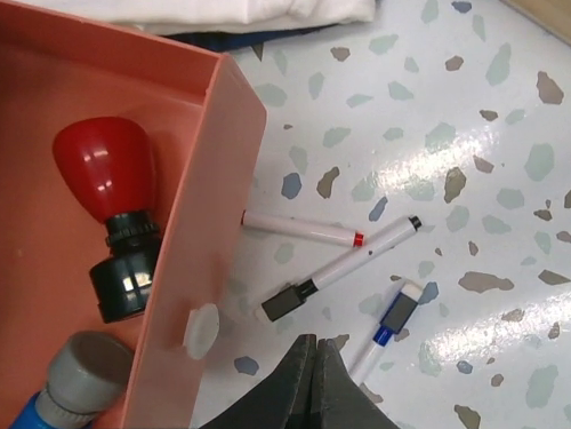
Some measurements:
Q: Would a person carrying the red-tipped marker near (300, 229) over to the red-topped stamp have to move it toward the right or the left side of the photo?
A: left
Q: The grey-capped tube doesn't move. Which way, right or left, does the blue-capped marker near (386, 325) need to travel in the image to reach it?
A: left
Q: camera frame: the location of the grey-capped tube near (78, 376) relative to the open salmon drawer near (226, 165), as left/right, up/down, forward/back distances?
A: left: 6.2cm, down: 7.9cm, forward: 1.5cm
Q: If the gripper's fingertips can travel only 9.1cm, is the black-capped marker near (340, 268) within reach?
A: no
Q: The black-capped marker near (340, 268) remains still. In the picture, must the red-topped stamp travel down or up to get to it?
A: down
Q: For the red-topped stamp to reach the red-tipped marker near (300, 229), which depth direction relative to the camera is needed: farther or closer?
A: farther
Q: The red-tipped marker near (300, 229) stays where it is. Does the grey-capped tube need to move up or down in the image to get there?
A: up
